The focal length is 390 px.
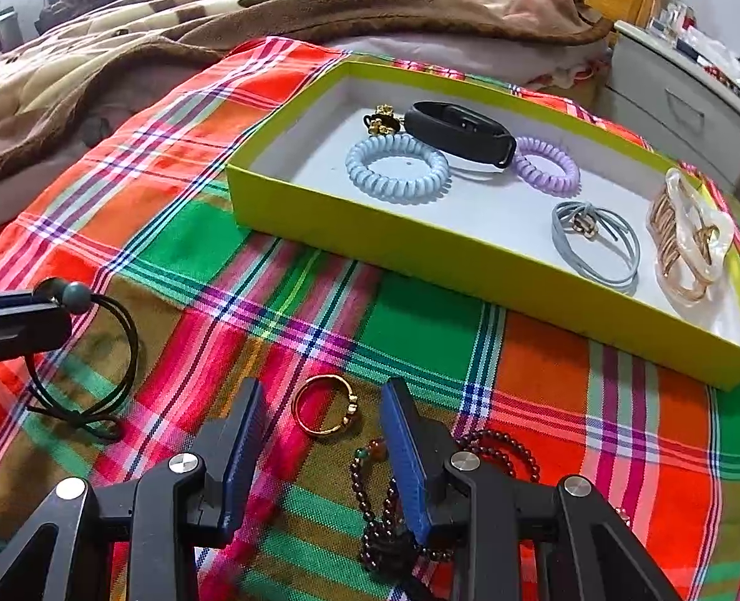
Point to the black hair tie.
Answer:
(97, 373)

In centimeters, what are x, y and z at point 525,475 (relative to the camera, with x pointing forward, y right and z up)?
(11.3, 5.4, -5.8)

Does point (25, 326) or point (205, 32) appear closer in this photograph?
point (25, 326)

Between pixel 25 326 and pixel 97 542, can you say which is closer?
pixel 97 542

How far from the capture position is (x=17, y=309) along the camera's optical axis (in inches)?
3.58

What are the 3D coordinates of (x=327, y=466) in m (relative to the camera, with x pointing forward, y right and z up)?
(0.113, -0.012, -0.052)

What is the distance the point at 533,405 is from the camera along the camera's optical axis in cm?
12.9

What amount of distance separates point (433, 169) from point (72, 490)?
0.644 feet

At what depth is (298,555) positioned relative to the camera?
0.095m

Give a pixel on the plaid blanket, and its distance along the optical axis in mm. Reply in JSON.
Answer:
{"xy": [211, 248], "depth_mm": 161}

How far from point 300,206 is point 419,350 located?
71 millimetres

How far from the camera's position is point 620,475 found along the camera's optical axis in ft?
0.370

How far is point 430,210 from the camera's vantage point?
7.13 inches

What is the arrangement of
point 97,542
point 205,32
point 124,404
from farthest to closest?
1. point 205,32
2. point 124,404
3. point 97,542

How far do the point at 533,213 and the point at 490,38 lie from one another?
47.8cm

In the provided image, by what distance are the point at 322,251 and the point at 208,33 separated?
0.439 metres

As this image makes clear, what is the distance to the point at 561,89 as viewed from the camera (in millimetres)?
655

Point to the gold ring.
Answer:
(324, 407)

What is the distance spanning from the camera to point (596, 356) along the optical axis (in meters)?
0.143

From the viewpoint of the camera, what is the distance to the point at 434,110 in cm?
21.8
